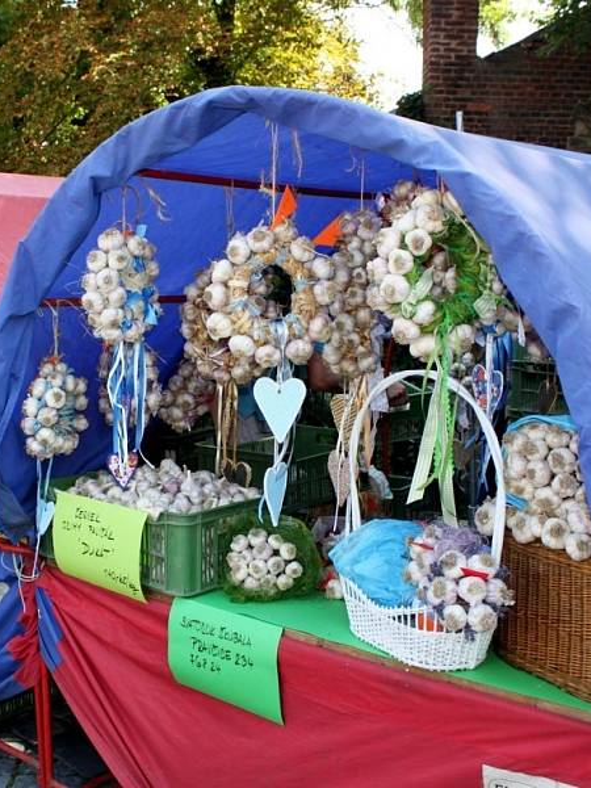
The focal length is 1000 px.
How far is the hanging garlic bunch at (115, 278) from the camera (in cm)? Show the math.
Endpoints: (118, 227), (118, 344)
True size ≈ 38.3 cm
Size in pixels = 344 - 227 = 117 px
Distance = focal length * true size / size in pixels = 1000 * 38.3 / 117 = 327.4 cm
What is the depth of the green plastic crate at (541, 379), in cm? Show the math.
Endpoints: (517, 347), (517, 418)
True size ≈ 33.1 cm
Size in pixels = 418 - 347 = 71 px
Distance = focal length * true size / size in pixels = 1000 * 33.1 / 71 = 466.2 cm
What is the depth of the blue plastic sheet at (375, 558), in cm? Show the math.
Endpoints: (331, 549), (416, 601)
True size ≈ 25.9 cm
Size in pixels = sqrt((416 - 331)^2 + (601 - 549)^2) = 100 px
Distance = focal length * true size / size in pixels = 1000 * 25.9 / 100 = 259.0 cm
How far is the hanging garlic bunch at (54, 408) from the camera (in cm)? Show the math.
Endpoints: (51, 356), (51, 459)
True size ≈ 35.9 cm
Size in pixels = 459 - 356 = 103 px
Distance = focal length * true size / size in pixels = 1000 * 35.9 / 103 = 348.5 cm
